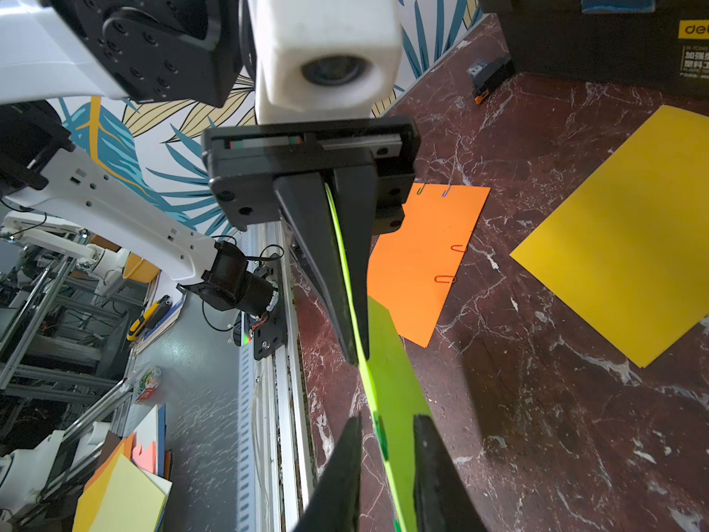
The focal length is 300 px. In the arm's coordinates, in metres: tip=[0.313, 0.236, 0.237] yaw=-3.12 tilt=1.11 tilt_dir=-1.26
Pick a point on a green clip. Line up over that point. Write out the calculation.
Green clip: at (376, 418)
Spot straight below the gripper: (519, 455)
Offset right in the image ≈ -0.011 m
Offset up in the image ≈ 0.005 m
Image right, in the arm's axes = (cos(yaw), sin(yaw)) = (cos(-3.12), sin(-3.12)) = (-1.000, -0.022)
Image up, in the arm's axes = (-sin(yaw), cos(yaw)) = (0.022, -1.000)
Move = offset right × image right + offset up × image up = -0.011 × (-1.000, -0.022) + 0.005 × (0.022, -1.000) = (0.011, -0.005) m
Goal = tip + move = (0.313, 0.236) + (0.011, -0.005) = (0.324, 0.231) m
Length of the move = √(0.011² + (-0.005)²) = 0.012 m
Lined up to begin with (within 0.02 m)? 0.012 < 0.02, so yes
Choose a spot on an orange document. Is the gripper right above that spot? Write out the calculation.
Orange document: at (415, 259)
Spot straight below the gripper: (519, 455)
Offset right in the image ≈ -0.090 m
Offset up in the image ≈ 0.216 m
Image right, in the arm's axes = (cos(yaw), sin(yaw)) = (cos(-3.12), sin(-3.12)) = (-1.000, -0.022)
Image up, in the arm's axes = (-sin(yaw), cos(yaw)) = (0.022, -1.000)
Move = offset right × image right + offset up × image up = -0.090 × (-1.000, -0.022) + 0.216 × (0.022, -1.000) = (0.095, -0.214) m
Goal = tip + move = (0.313, 0.236) + (0.095, -0.214) = (0.408, 0.022) m
Length of the move = √(0.095² + (-0.214)²) = 0.234 m
Lined up (within 0.02 m)? 0.234 ≥ 0.02, so no
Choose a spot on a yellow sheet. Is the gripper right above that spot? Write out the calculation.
Yellow sheet: at (705, 194)
Spot straight below the gripper: (519, 455)
Offset right in the image ≈ 0.197 m
Offset up in the image ≈ 0.181 m
Image right, in the arm's axes = (cos(yaw), sin(yaw)) = (cos(-3.12), sin(-3.12)) = (-1.000, -0.022)
Image up, in the arm's axes = (-sin(yaw), cos(yaw)) = (0.022, -1.000)
Move = offset right × image right + offset up × image up = 0.197 × (-1.000, -0.022) + 0.181 × (0.022, -1.000) = (-0.193, -0.185) m
Goal = tip + move = (0.313, 0.236) + (-0.193, -0.185) = (0.120, 0.051) m
Length of the move = √((-0.193)² + (-0.185)²) = 0.267 m
Lined up (within 0.02 m)? 0.267 ≥ 0.02, so no
